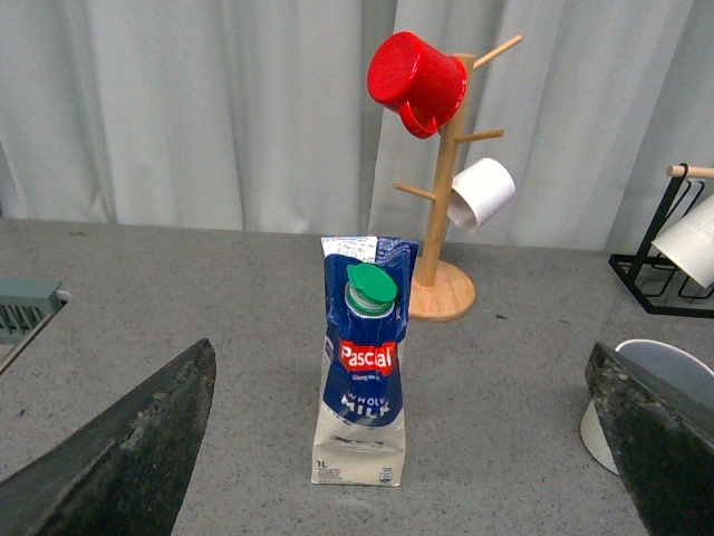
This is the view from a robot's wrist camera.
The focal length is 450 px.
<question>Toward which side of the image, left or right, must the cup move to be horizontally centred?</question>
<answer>left</answer>
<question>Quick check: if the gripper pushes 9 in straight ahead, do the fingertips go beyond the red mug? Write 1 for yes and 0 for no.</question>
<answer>0</answer>
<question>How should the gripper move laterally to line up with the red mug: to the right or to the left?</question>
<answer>right</answer>
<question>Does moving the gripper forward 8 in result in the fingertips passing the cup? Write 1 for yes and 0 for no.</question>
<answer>0</answer>
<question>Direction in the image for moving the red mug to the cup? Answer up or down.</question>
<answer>down</answer>
